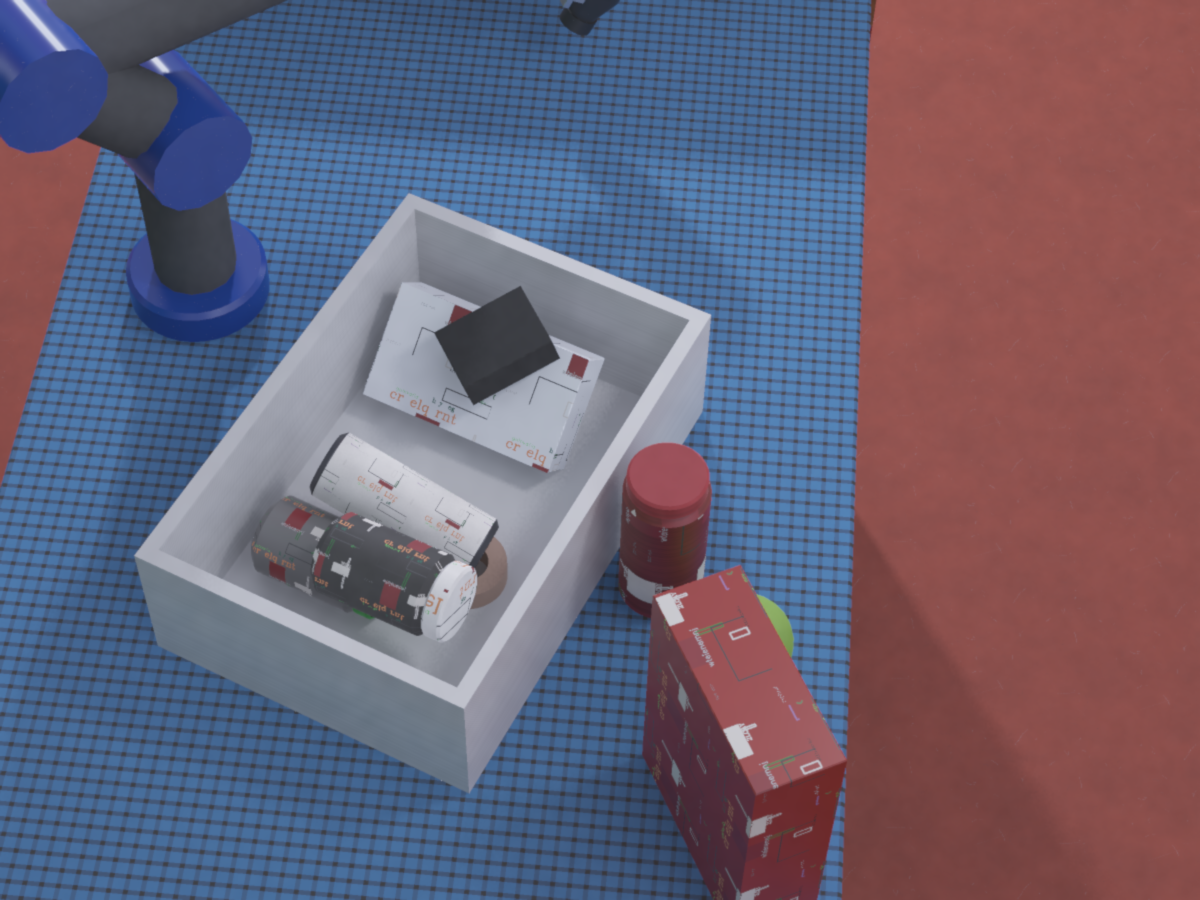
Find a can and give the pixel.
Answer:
(401, 499)

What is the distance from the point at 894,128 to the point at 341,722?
1688 millimetres

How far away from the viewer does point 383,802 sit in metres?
1.64

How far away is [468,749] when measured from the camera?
1596 mm

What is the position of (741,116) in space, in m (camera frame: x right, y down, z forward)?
(0.123, -0.290, 2.033)

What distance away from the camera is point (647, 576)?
1.68 meters

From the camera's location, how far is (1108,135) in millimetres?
3115

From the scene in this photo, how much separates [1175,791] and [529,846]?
114.6 centimetres

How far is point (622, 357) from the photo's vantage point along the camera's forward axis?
1.82 meters

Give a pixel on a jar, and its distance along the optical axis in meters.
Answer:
(393,577), 1.605 meters

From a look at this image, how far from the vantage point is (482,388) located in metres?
1.74

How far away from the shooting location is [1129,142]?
122.35 inches

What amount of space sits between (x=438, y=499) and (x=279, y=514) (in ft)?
0.39

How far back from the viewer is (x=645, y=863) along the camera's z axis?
1.61 metres

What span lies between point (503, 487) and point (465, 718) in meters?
0.28

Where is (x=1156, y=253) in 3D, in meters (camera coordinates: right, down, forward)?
(0.713, -0.252, 2.994)

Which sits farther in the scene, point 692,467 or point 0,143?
point 0,143

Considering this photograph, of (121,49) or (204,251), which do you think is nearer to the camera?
(121,49)

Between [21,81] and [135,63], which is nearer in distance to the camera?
[21,81]
